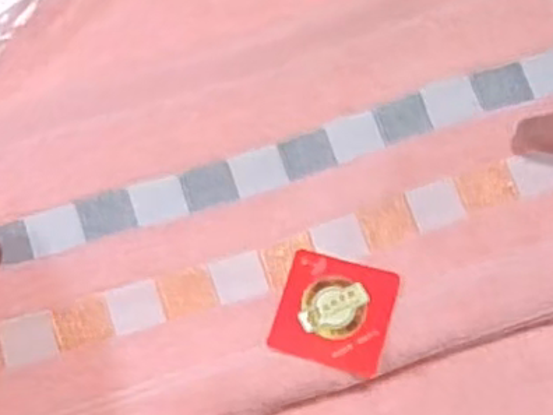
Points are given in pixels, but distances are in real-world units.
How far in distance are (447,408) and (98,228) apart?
7.14 inches

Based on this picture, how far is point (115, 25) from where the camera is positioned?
1.401ft

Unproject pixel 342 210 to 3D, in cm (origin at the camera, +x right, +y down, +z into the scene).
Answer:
(3.1, 0.1, 40.0)

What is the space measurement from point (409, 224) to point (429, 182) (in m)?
0.023

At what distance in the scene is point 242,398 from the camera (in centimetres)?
37.0

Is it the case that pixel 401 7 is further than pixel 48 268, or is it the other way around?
pixel 401 7

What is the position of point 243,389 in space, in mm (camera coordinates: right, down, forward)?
(-14, 80, 370)

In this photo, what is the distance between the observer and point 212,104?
1.343 feet

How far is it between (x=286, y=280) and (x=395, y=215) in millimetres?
60

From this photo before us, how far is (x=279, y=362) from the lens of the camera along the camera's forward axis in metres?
0.373

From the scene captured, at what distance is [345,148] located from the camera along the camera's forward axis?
408 millimetres

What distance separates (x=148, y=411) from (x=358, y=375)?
3.72 inches

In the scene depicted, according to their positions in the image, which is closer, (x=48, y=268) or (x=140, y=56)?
(x=48, y=268)

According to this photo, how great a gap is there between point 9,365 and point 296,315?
5.09 inches

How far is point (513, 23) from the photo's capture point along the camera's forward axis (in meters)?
0.410

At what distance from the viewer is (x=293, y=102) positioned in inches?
16.19

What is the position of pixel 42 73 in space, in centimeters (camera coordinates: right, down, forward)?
(-11.6, -6.6, 41.9)

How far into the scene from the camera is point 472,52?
0.413 metres

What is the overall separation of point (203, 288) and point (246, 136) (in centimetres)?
7.6

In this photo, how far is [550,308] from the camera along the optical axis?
37.8 cm
